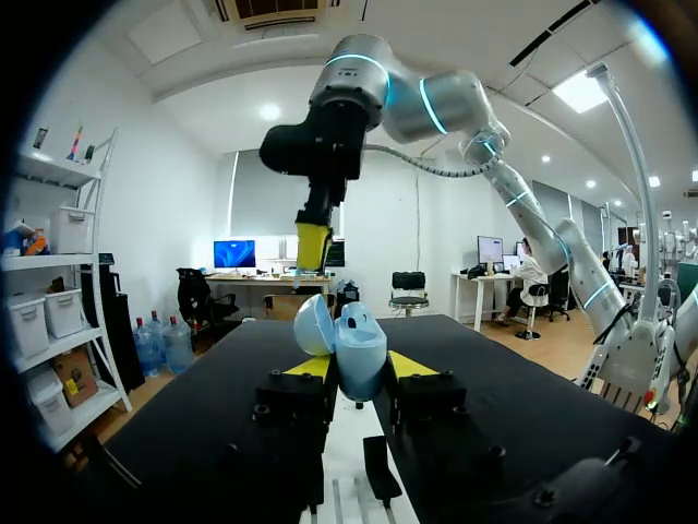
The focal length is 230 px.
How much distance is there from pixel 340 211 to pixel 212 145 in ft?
6.722

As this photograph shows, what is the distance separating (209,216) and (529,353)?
4.110m

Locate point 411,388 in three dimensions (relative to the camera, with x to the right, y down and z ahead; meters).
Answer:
(0.019, 0.045, 0.076)

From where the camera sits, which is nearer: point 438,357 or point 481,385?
point 481,385

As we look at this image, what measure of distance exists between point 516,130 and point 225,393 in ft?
10.219

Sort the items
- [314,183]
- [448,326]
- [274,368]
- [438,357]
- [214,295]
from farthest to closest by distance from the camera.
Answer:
[214,295], [448,326], [438,357], [274,368], [314,183]

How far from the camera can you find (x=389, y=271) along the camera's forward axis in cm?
291.2

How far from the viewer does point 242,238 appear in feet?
9.006

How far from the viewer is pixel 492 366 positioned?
35.3cm

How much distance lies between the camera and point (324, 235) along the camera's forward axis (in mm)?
191

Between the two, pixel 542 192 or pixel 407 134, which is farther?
pixel 542 192

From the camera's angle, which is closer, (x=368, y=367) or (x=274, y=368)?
(x=368, y=367)

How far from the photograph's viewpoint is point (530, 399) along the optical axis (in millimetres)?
226

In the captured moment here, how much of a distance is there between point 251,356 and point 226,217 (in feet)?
9.588

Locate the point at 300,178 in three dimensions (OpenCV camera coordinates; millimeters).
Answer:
(-788, -1162, 2812)

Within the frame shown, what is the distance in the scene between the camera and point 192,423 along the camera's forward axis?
0.184 m

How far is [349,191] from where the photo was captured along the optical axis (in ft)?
9.367

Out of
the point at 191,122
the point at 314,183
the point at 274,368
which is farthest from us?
the point at 191,122

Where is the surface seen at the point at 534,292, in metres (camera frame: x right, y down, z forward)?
(1.883, 0.275, 1.944)

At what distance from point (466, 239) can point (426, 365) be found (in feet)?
9.275

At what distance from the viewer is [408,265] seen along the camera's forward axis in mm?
2940

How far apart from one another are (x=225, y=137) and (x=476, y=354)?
318.6 cm

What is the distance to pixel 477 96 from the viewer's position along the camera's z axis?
0.223 m
